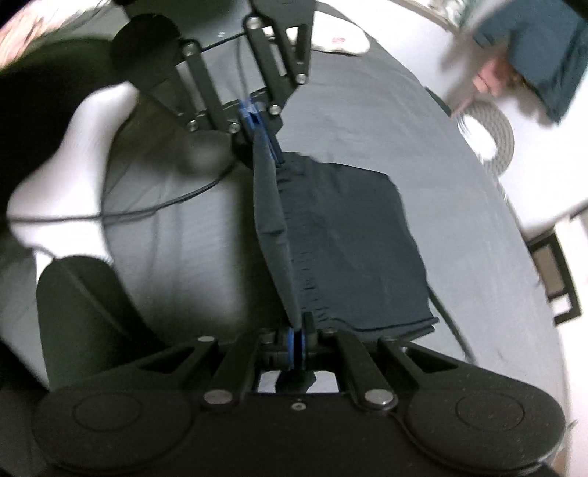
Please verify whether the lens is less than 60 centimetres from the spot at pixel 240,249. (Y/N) Y
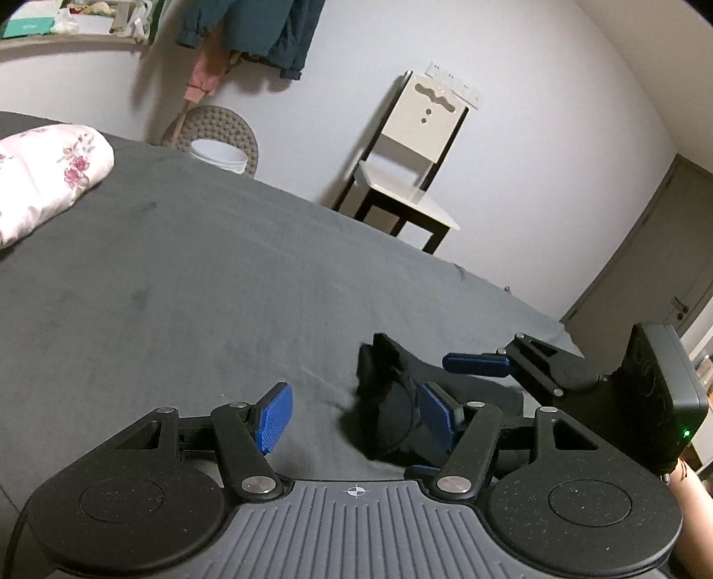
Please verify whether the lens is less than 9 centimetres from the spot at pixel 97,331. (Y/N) N
